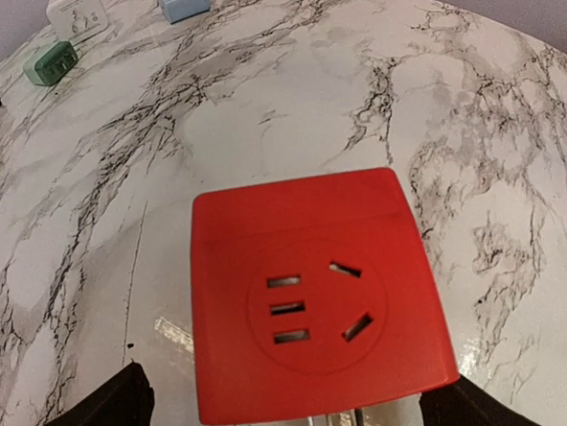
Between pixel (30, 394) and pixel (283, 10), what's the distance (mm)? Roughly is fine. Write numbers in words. three hundred thirty-six millimetres
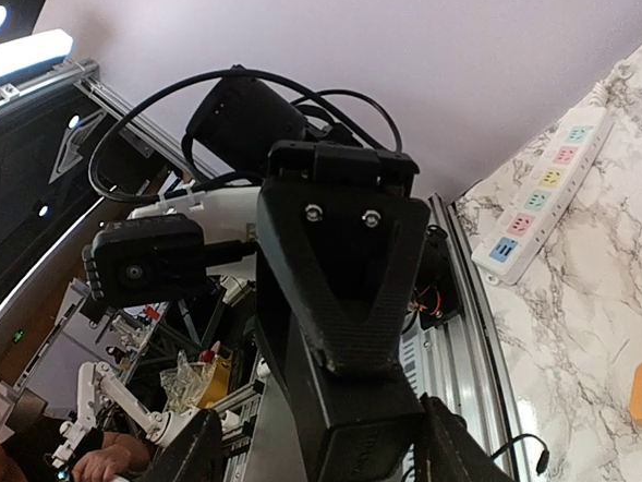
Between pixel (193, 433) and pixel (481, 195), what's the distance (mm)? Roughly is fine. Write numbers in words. six hundred twenty-eight millimetres
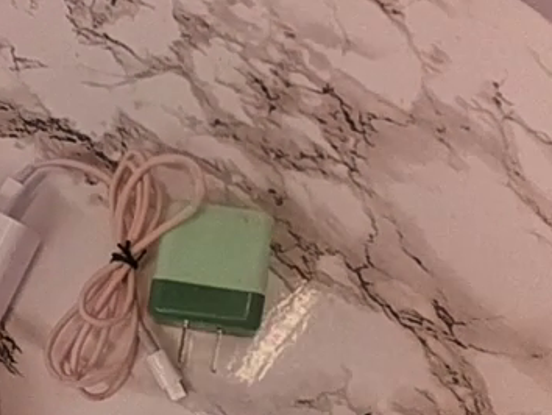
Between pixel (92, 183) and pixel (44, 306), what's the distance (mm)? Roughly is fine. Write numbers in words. fifty-eight millimetres
